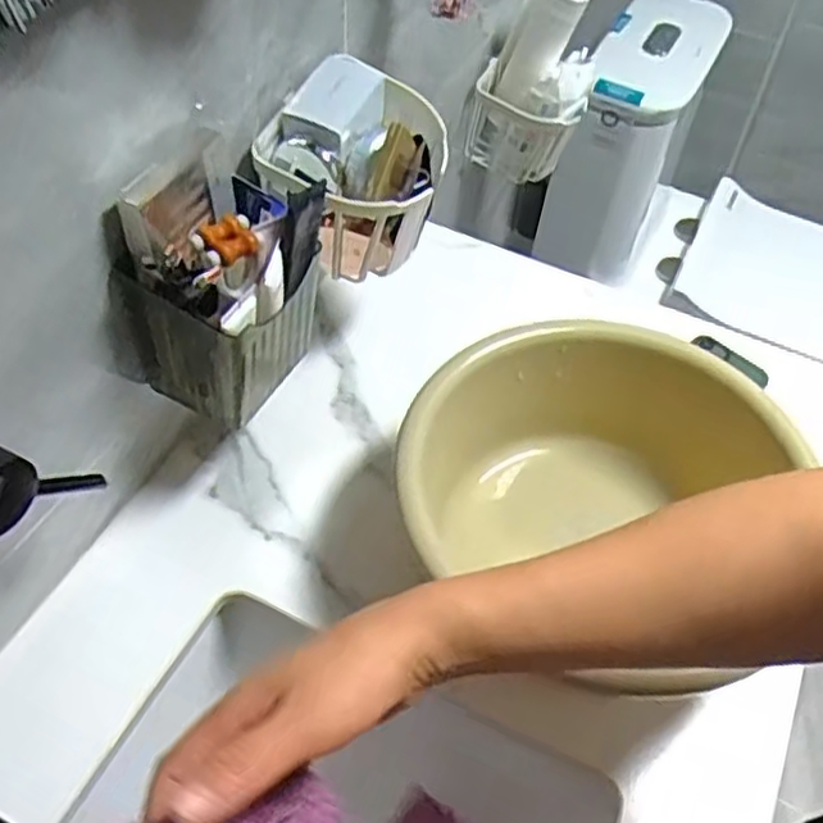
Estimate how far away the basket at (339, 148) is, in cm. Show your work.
Edge pixels: (443, 121), (322, 263)
Actual size ~ 14.3 cm
Size in pixels = sqrt((443 - 322)**2 + (263 - 121)**2) = 187 px
Focal length ~ 830 px
Distance from the camera = focal length * actual size / size in pixels = 830 * 14.3 / 187 = 63.5 cm
